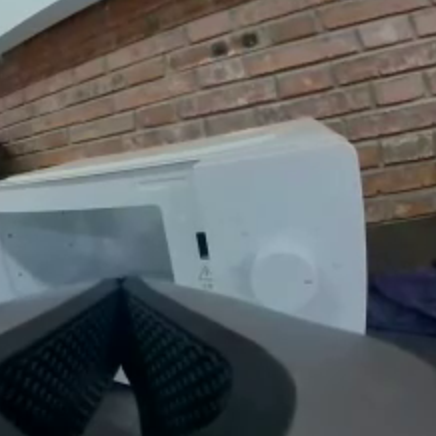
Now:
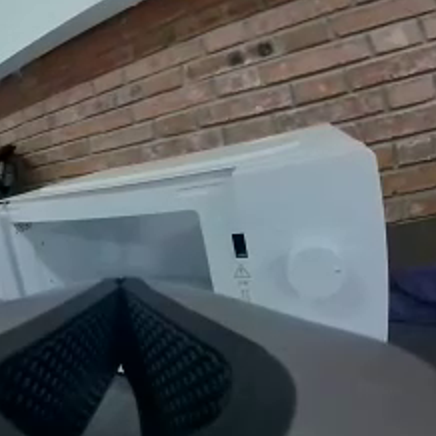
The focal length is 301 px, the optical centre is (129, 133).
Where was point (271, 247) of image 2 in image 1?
[236, 248]
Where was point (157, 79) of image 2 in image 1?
[138, 68]
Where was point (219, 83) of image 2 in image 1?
[201, 74]
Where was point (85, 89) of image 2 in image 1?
[65, 77]
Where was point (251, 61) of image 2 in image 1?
[234, 52]
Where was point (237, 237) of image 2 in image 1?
[200, 236]
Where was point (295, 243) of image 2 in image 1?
[262, 245]
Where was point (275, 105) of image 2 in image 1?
[258, 97]
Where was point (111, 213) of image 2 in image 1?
[71, 204]
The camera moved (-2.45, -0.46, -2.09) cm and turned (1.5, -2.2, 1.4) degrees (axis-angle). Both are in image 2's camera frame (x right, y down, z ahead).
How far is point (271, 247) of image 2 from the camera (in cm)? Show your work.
In image 1: (236, 248)
Lens distortion: too large to triangulate
Depth ≈ 19.5 cm
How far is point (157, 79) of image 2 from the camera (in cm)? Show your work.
In image 1: (138, 68)
Lens distortion: small
Corrected for the turn = (138, 68) rotated by (-1.5, 2.2, -1.4) degrees = (148, 76)
Disparity in x = 148 - 157 = -9 px, too small to triangulate
Depth ≈ 83.0 cm
